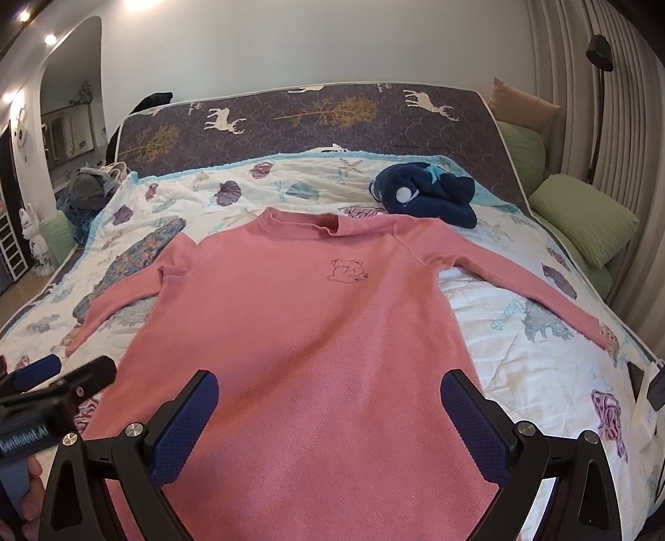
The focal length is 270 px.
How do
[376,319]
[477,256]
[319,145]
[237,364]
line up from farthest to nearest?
1. [319,145]
2. [477,256]
3. [376,319]
4. [237,364]

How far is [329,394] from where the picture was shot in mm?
185

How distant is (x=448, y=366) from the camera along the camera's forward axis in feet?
0.661

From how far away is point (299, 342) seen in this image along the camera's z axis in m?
0.234

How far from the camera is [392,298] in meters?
0.274

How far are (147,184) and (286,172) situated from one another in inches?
26.81

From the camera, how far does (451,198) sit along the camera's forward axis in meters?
0.473

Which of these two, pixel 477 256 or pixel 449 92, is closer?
pixel 477 256

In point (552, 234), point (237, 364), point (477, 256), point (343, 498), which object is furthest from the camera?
point (552, 234)

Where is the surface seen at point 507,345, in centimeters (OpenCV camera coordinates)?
(17.4, 7.0, 22.1)

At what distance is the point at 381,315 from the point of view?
0.253 metres

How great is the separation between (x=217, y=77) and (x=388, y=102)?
0.892 metres

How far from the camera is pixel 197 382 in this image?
0.285 ft

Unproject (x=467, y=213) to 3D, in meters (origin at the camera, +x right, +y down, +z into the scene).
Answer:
(0.261, -0.114, 0.473)

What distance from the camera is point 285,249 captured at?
374mm

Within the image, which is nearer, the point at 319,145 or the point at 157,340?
the point at 157,340

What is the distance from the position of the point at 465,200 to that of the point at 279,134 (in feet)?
2.769

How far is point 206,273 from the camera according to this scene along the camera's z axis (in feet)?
1.092

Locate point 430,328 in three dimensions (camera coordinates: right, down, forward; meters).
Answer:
(0.092, 0.053, 0.238)

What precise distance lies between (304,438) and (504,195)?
1050 millimetres

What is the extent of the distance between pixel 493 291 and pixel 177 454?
34.6 centimetres

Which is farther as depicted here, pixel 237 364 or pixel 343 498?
pixel 237 364

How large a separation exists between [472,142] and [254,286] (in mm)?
1051
